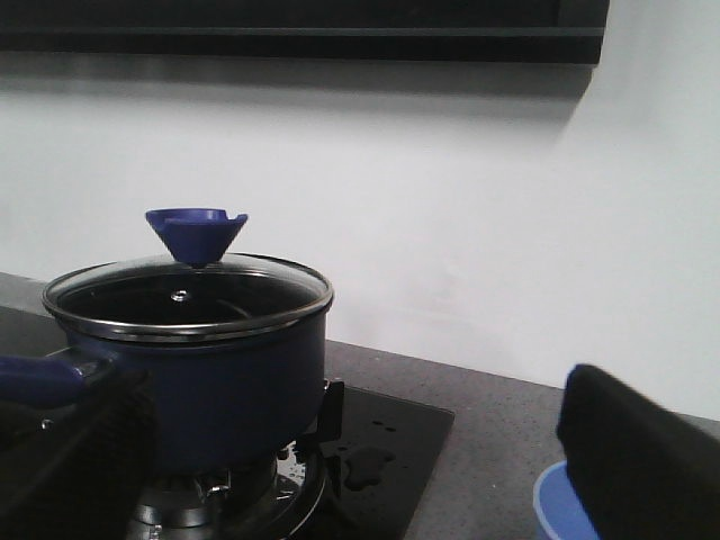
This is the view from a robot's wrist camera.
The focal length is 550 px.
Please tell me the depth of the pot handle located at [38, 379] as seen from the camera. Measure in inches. Around 10.5 inches.
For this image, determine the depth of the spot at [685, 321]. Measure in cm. Its depth is about 51.2 centimetres.
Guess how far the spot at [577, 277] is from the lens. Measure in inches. 21.0 inches, roughly.
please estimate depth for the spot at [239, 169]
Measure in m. Roughly 0.636 metres from the viewpoint.
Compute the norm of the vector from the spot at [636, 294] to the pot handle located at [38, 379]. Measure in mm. 483 millimetres
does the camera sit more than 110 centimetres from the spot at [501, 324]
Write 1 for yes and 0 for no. 0
